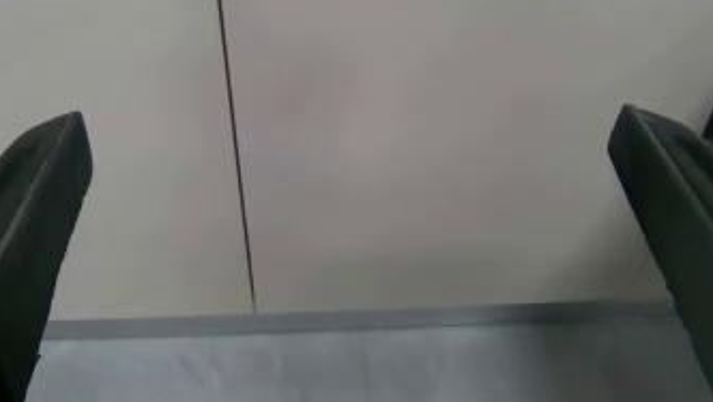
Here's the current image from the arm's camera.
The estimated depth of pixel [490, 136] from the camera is 61.3 centimeters.
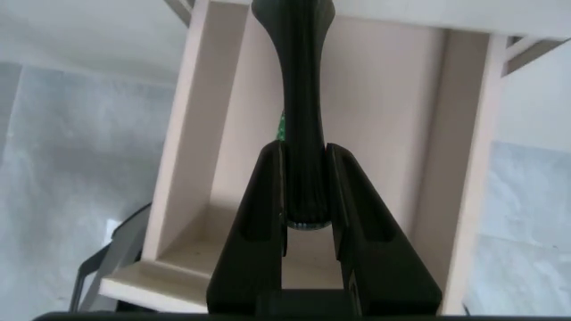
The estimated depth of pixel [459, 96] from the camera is 37.3 centimeters.
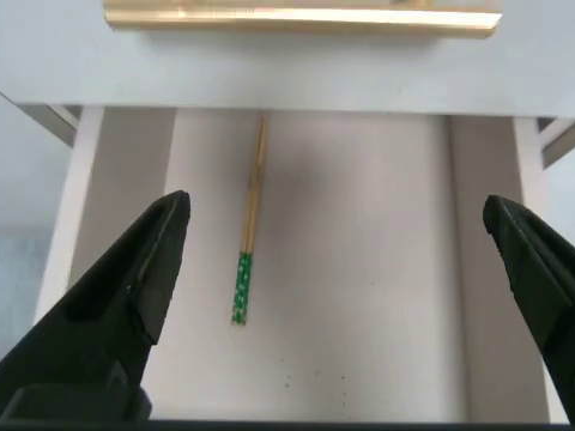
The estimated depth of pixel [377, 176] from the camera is 45.5 centimeters.
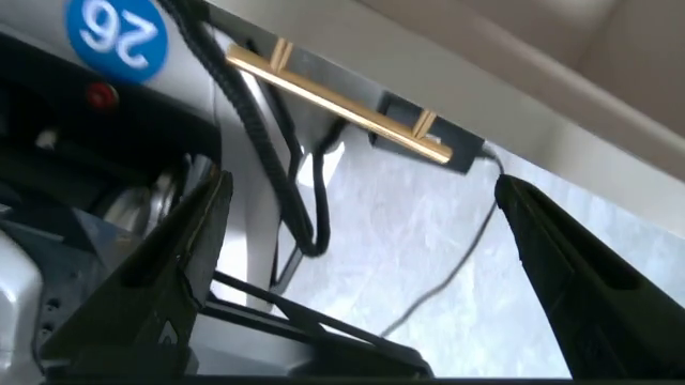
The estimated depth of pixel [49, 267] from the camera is 24.9 centimeters.
